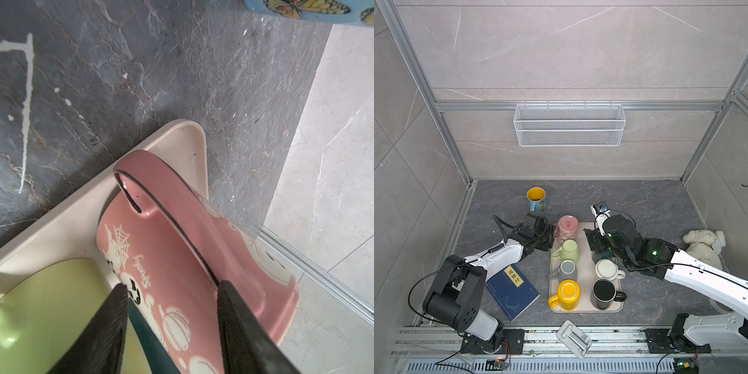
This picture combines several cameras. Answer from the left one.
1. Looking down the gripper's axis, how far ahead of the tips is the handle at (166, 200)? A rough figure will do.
In the pointing direction, the distance still to close between the jaws and the handle at (166, 200) is 31 millimeters.
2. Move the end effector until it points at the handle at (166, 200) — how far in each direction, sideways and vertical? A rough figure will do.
For the TCP to aim directly at the handle at (166, 200), the required in-plane correction is 4 millimeters to the left and 29 millimeters up.
